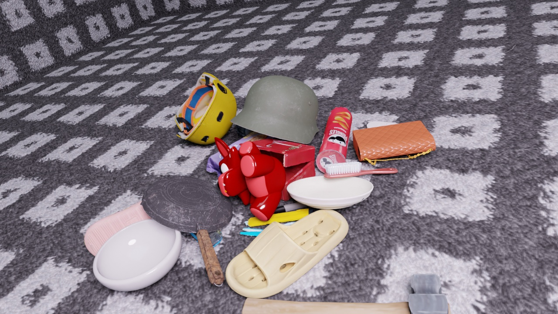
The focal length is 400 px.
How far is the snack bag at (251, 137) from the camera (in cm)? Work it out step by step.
Edges: (207, 171), (255, 133)
Physical size ≈ 16.7 cm
Size in the image = √((255 - 207)² + (171 - 133)²) = 61 px
Distance = focal length × physical size / size in the image = 400 × 16.7 / 61 = 109.5 cm
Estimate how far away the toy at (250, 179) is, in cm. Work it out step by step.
Edges: (214, 139), (284, 186)
Physical size ≈ 18.8 cm
Size in the image = √((284 - 214)² + (186 - 139)²) = 84 px
Distance = focal length × physical size / size in the image = 400 × 18.8 / 84 = 89.5 cm
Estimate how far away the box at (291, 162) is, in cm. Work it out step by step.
Edges: (246, 141), (315, 174)
Physical size ≈ 18.7 cm
Size in the image = √((315 - 246)² + (174 - 141)²) = 76 px
Distance = focal length × physical size / size in the image = 400 × 18.7 / 76 = 98.4 cm
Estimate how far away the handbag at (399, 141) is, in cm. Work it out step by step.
Edges: (353, 147), (432, 136)
Physical size ≈ 19.4 cm
Size in the image = √((432 - 353)² + (147 - 136)²) = 80 px
Distance = focal length × physical size / size in the image = 400 × 19.4 / 80 = 97.0 cm
